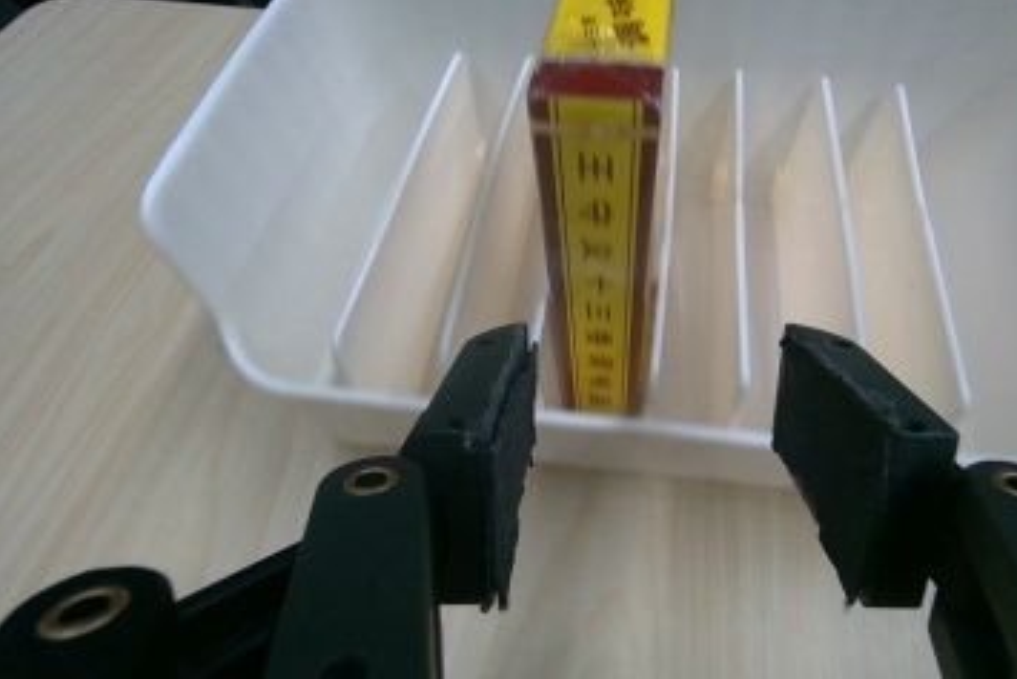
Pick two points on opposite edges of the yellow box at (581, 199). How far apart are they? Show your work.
Physical size: about 2.4 cm
Endpoints: (541, 197), (650, 204)
Apparent size = sqrt((650 - 541)^2 + (204 - 197)^2) = 109 px
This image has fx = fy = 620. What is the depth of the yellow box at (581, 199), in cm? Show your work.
Depth = focal length * physical size / apparent size = 620 * 2.4 / 109 = 13.7 cm
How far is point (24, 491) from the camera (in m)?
0.197
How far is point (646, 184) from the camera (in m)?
0.129
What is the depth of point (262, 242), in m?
0.177
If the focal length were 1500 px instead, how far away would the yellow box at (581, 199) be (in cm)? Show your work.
Depth = focal length * physical size / apparent size = 1500 * 2.4 / 109 = 33.0 cm
